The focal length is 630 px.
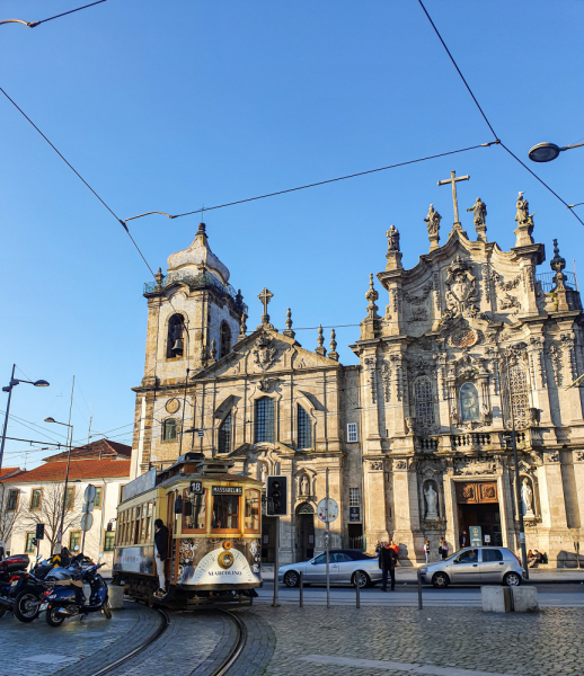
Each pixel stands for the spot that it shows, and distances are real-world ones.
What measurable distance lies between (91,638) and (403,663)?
591cm

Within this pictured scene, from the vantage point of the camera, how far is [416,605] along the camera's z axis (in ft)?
51.3

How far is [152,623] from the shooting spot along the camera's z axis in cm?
1323

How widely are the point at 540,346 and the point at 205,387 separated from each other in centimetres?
1928

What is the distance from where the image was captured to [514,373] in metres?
32.2

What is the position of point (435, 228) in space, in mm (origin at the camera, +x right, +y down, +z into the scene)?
(8341, -6379, 36688)

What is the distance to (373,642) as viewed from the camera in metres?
10.3

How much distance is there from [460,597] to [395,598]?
5.92 feet

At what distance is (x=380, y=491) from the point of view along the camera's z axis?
32.0 meters

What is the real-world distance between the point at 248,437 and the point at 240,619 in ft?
76.5

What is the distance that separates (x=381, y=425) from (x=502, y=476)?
6.45 metres

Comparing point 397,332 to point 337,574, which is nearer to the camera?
point 337,574

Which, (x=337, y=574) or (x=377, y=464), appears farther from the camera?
(x=377, y=464)

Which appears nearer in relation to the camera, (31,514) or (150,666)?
(150,666)

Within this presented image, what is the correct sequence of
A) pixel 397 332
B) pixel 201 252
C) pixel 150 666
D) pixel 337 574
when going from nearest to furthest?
pixel 150 666
pixel 337 574
pixel 397 332
pixel 201 252

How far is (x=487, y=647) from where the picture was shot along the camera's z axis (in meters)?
9.69

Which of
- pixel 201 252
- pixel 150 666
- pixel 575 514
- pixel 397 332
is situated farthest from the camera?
pixel 201 252

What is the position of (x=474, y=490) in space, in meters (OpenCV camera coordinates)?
(9.01, 7.56, 31.30)

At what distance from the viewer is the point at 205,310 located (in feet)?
136

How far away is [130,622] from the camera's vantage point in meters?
13.6

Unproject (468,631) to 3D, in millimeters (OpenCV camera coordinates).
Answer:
(3135, 5219, 11234)

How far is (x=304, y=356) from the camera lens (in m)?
36.9

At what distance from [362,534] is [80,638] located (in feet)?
76.7
